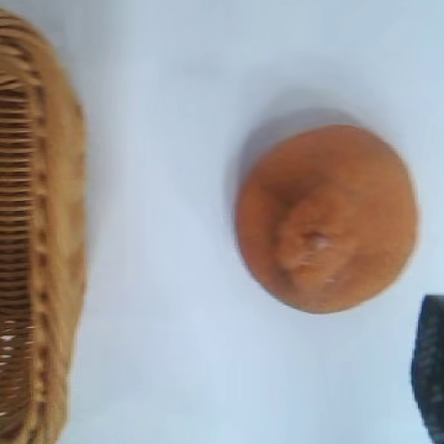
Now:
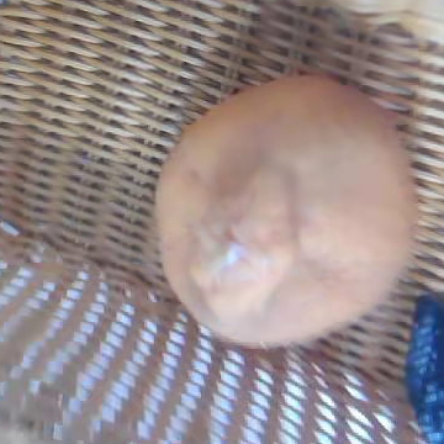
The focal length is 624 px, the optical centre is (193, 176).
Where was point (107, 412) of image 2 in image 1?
out of view
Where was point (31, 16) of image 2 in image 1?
out of view
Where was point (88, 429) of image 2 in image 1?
out of view
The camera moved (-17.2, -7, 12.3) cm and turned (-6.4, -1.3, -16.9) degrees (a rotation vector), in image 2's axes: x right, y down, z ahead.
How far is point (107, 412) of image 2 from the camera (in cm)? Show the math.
In image 1: out of view, so can't triangulate
Estimated depth: about 20.5 cm
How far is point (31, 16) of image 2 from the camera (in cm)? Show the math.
In image 1: out of view, so can't triangulate
Estimated depth: about 23.5 cm
